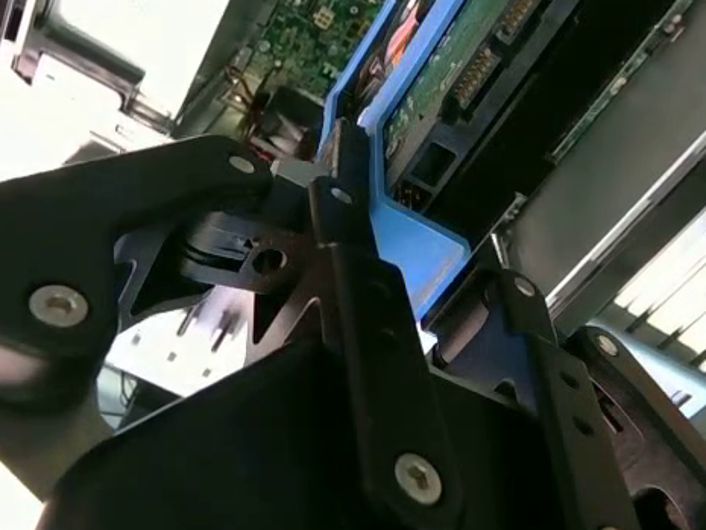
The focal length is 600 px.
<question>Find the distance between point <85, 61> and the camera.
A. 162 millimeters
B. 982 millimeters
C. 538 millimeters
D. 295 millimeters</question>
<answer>D</answer>
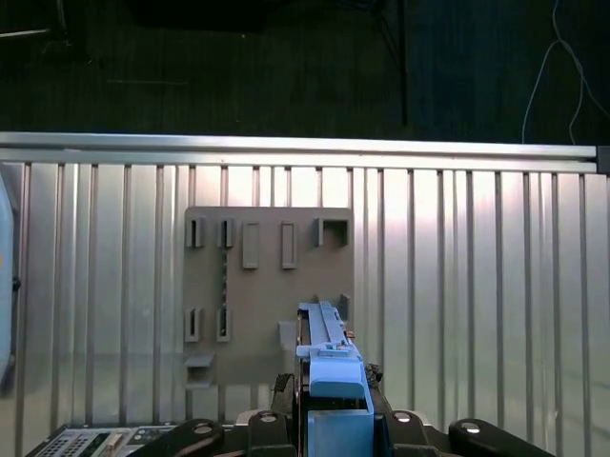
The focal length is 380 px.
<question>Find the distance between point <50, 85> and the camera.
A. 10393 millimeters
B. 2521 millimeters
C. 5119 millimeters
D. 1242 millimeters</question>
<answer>D</answer>
